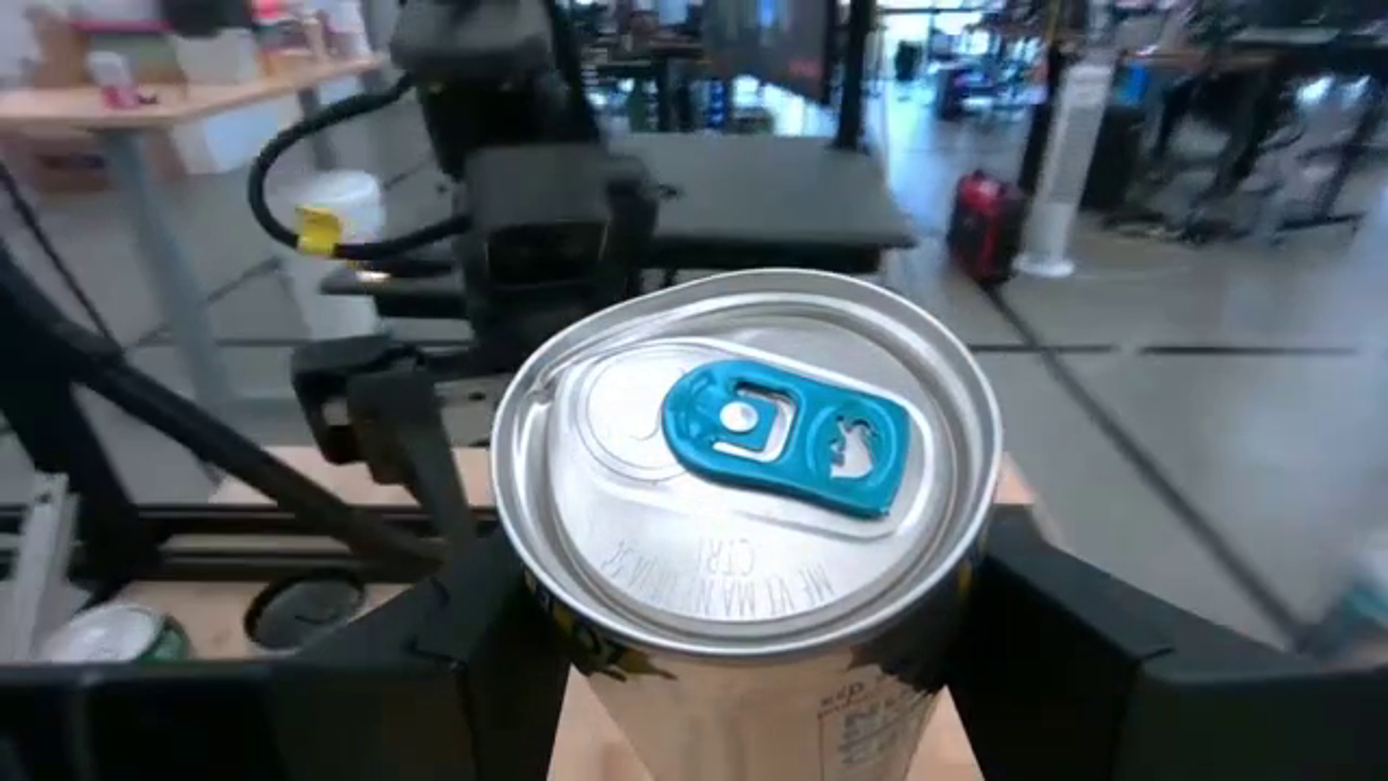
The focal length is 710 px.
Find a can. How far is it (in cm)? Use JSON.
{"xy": [749, 430], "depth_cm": 7.5}
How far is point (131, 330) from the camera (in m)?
2.722
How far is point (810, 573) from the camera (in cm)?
6.6
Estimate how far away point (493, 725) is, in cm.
6.7
